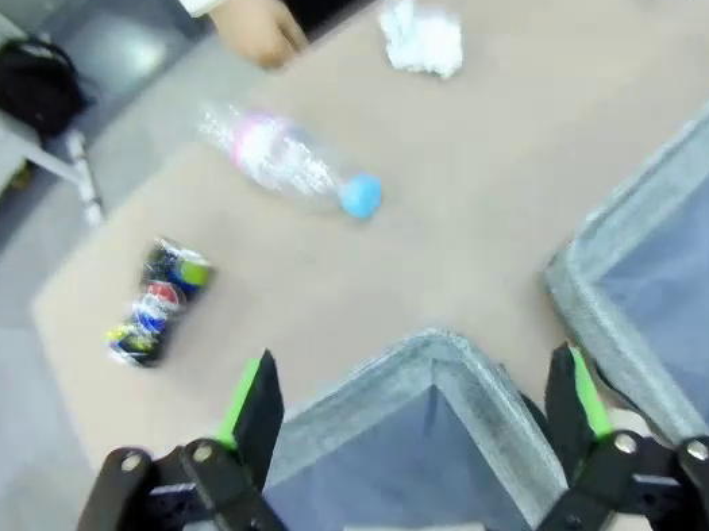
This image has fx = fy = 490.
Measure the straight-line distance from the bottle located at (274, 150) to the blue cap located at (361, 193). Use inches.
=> 3.0
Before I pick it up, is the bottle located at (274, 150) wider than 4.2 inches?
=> no
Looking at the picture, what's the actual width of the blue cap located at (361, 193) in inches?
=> 1.2
